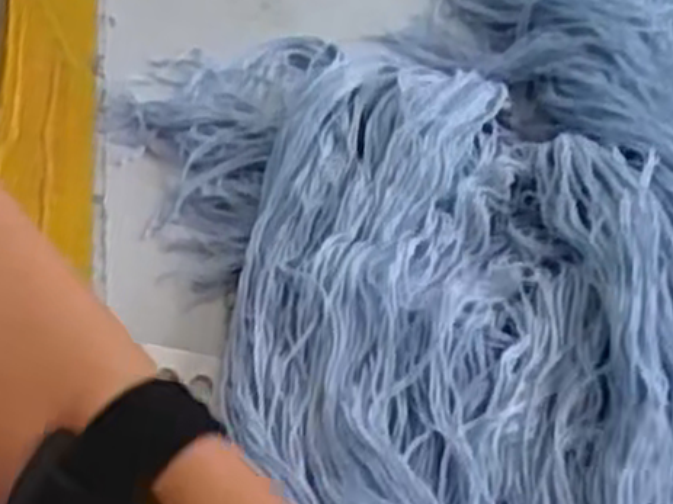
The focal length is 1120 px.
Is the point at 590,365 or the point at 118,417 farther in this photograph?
the point at 590,365

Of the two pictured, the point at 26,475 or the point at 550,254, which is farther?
the point at 550,254

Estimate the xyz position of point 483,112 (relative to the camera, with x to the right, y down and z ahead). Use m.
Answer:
(0.063, -0.062, 0.496)

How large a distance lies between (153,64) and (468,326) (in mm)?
218

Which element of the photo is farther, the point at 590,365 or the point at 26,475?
the point at 590,365

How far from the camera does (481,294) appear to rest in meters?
0.42

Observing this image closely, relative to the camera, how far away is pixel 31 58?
543mm

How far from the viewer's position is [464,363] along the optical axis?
407mm

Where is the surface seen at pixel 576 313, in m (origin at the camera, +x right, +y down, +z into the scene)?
(0.085, 0.021, 0.425)

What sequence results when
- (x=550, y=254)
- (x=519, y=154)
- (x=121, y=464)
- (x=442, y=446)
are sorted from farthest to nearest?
(x=519, y=154), (x=550, y=254), (x=442, y=446), (x=121, y=464)

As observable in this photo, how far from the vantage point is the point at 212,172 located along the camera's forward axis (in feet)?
1.60

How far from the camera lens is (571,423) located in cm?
39.5

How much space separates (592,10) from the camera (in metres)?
0.55

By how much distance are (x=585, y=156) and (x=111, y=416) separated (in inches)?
10.22

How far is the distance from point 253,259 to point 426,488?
0.12 meters

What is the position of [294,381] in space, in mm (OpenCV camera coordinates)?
(-16, 45, 403)

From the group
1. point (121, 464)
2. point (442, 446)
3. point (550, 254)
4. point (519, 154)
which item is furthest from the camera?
point (519, 154)

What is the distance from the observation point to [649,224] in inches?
17.03

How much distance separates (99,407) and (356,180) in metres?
0.21

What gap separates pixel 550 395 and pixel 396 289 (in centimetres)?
6.5

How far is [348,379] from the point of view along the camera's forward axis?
400 millimetres

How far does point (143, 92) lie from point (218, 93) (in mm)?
36

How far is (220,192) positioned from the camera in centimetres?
48.1
